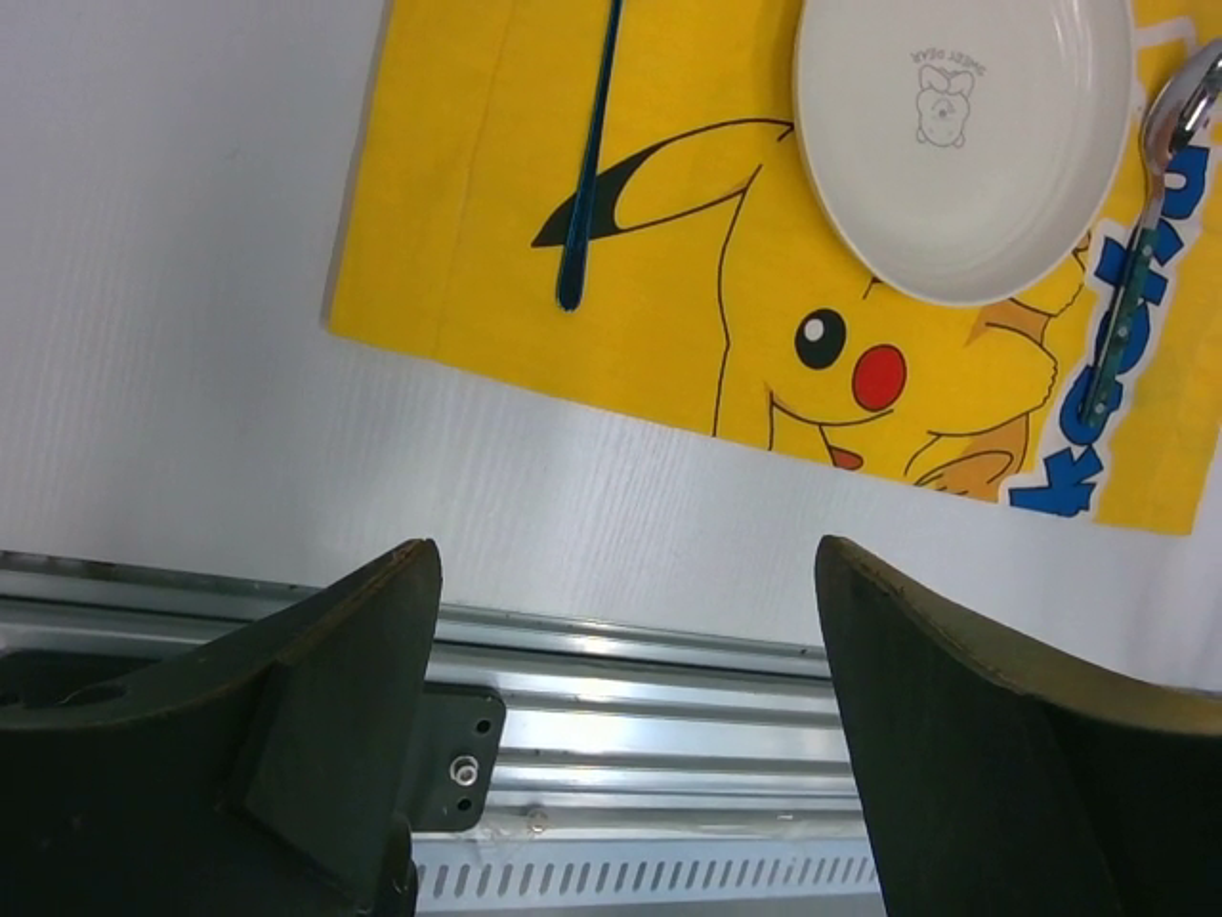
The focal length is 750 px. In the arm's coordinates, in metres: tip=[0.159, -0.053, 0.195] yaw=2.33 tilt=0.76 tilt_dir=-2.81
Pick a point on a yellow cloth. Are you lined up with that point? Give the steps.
Yellow cloth: pixel (485, 81)
Where the gripper would land if lowered straight down: (471, 427)
Error right in the picture ~ 0.009 m
Error up in the picture ~ 0.137 m
Picture right, in the arm's axes = (cos(yaw), sin(yaw)) = (cos(2.33), sin(2.33)) = (-0.688, 0.725)
Picture up, in the arm's axes = (-sin(yaw), cos(yaw)) = (-0.725, -0.688)
Move = error right * picture right + error up * picture up = 0.009 * (-0.688, 0.725) + 0.137 * (-0.725, -0.688) = (-0.106, -0.088) m
New position = tip + move = (0.159, -0.053) + (-0.106, -0.088) = (0.053, -0.141) m
Length of the move = sqrt((-0.106)**2 + (-0.088)**2) = 0.138 m
Lined up (within 0.02 m)? 0.138 >= 0.02, so no
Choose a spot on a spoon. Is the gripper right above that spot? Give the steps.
Spoon: pixel (1186, 100)
Where the gripper would land if lowered straight down: (471, 427)
Error right in the picture ~ 0.384 m
Error up in the picture ~ 0.159 m
Picture right, in the arm's axes = (cos(yaw), sin(yaw)) = (cos(2.33), sin(2.33)) = (-0.688, 0.725)
Picture up, in the arm's axes = (-sin(yaw), cos(yaw)) = (-0.725, -0.688)
Move = error right * picture right + error up * picture up = 0.384 * (-0.688, 0.725) + 0.159 * (-0.725, -0.688) = (-0.379, 0.169) m
New position = tip + move = (0.159, -0.053) + (-0.379, 0.169) = (-0.220, 0.116) m
Length of the move = sqrt((-0.379)**2 + 0.169**2) = 0.415 m
Lined up (within 0.02 m)? 0.415 >= 0.02, so no
